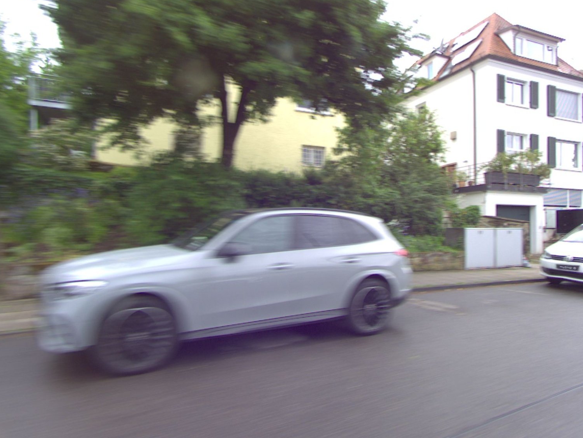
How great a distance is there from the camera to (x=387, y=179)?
1435cm

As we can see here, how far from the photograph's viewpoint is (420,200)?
1253cm

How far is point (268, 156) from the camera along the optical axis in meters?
16.4

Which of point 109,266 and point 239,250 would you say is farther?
point 239,250

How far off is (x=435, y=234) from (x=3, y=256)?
10.6 meters

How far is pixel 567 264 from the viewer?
857 cm

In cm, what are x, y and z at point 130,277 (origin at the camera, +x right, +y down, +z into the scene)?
(-151, 53, 370)

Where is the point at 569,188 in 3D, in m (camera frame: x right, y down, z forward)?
(17.17, -1.81, 22.74)

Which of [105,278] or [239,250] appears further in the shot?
[239,250]

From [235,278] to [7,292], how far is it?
16.2ft

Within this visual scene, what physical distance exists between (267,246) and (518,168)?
1646 cm

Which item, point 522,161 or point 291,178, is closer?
point 291,178

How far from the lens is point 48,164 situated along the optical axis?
9.85 m

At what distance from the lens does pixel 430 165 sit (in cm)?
1421

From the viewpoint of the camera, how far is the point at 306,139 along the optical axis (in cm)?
1714

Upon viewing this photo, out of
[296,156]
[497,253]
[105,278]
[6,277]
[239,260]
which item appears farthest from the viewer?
[296,156]

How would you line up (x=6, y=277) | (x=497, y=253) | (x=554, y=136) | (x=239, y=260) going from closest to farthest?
(x=239, y=260) < (x=6, y=277) < (x=497, y=253) < (x=554, y=136)

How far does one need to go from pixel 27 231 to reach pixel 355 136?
8.68 meters

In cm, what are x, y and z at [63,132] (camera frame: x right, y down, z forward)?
(-643, -233, 1129)

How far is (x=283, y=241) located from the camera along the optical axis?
15.1 feet

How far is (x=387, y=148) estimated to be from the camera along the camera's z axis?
52.6ft

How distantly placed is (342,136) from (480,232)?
5.31 m

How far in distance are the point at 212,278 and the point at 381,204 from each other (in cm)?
913
